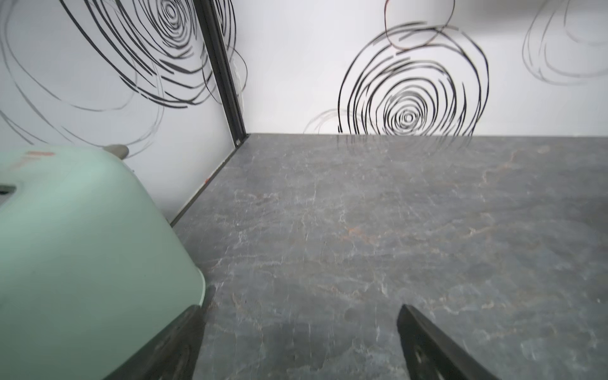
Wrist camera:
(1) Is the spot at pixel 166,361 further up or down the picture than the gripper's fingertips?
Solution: Down.
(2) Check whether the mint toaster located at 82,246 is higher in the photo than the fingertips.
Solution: Yes.
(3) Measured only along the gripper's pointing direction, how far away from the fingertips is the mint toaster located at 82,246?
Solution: 27 millimeters.
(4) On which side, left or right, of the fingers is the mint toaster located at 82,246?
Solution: Left.
